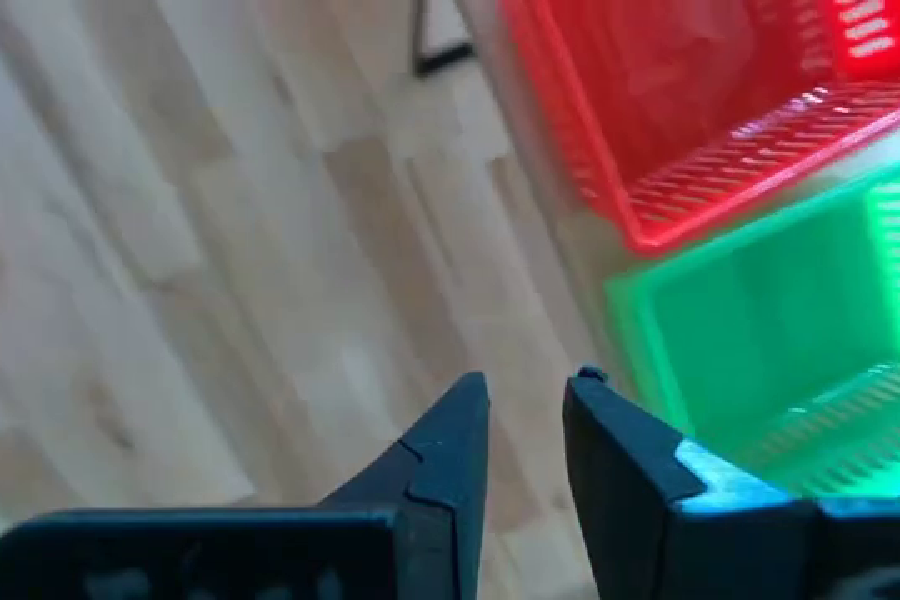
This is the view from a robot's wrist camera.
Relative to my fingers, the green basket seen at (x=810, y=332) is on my right.
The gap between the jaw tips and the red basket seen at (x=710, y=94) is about 17.1 cm.
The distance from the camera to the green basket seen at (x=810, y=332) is 24.1 cm.
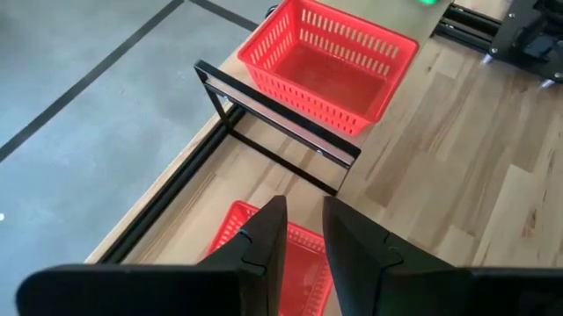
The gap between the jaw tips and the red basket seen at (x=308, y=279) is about 30.7 cm.
